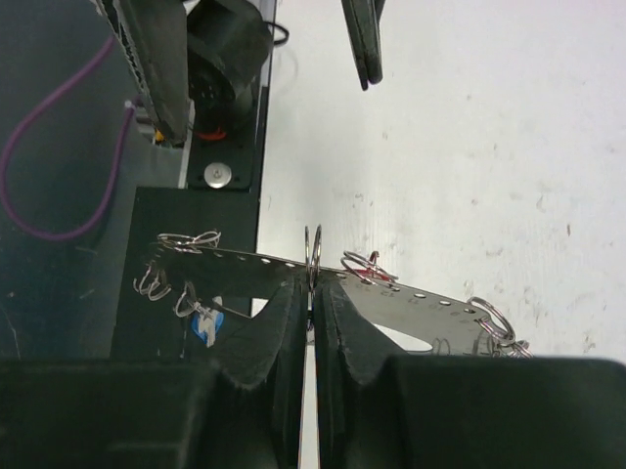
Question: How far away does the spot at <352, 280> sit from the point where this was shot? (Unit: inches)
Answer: 5.9 in

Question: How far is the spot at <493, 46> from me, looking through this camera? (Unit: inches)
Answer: 21.3 in

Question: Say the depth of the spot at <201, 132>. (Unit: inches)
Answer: 18.8 in

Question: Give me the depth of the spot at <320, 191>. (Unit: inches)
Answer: 18.6 in

